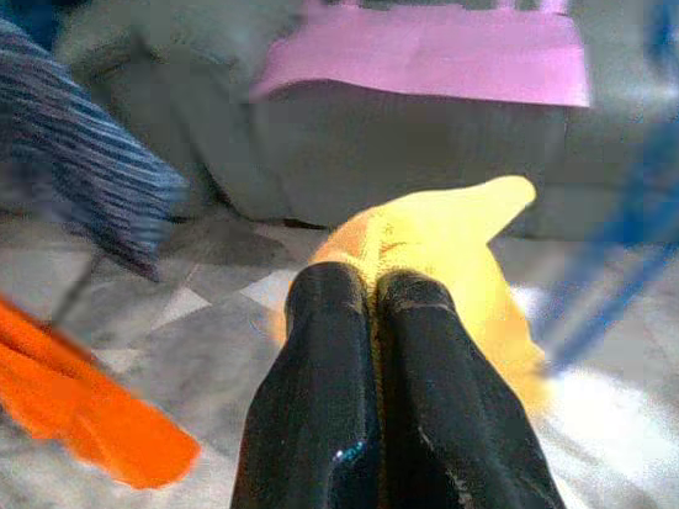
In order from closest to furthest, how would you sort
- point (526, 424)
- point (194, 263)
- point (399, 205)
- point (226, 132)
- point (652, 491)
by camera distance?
point (526, 424), point (399, 205), point (652, 491), point (226, 132), point (194, 263)

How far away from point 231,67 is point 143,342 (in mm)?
592

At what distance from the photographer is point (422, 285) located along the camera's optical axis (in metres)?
0.08

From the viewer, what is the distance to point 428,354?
67 millimetres

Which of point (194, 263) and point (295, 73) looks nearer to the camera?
point (295, 73)

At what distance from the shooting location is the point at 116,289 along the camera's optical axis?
45.81 inches

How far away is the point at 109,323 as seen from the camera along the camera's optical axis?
3.594 ft

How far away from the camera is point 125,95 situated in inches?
38.10

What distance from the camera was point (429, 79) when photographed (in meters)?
0.82

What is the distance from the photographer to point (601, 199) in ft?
3.03

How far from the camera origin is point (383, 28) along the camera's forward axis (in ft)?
3.17

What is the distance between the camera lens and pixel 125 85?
3.120 feet

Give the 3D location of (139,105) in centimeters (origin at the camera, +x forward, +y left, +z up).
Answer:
(98.2, 39.7, 29.7)

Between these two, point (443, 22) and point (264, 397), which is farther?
point (443, 22)

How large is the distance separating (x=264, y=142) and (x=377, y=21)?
1.119ft

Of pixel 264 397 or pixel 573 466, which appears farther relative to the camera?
pixel 573 466

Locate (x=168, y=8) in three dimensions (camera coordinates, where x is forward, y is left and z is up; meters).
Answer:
(0.862, 0.299, 0.430)

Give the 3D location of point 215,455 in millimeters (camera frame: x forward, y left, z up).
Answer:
(876, 222, -357)

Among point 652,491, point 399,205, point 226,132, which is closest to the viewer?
point 399,205

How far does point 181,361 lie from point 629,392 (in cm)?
84.0

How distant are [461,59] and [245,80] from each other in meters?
0.38

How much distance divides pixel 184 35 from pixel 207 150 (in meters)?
0.25
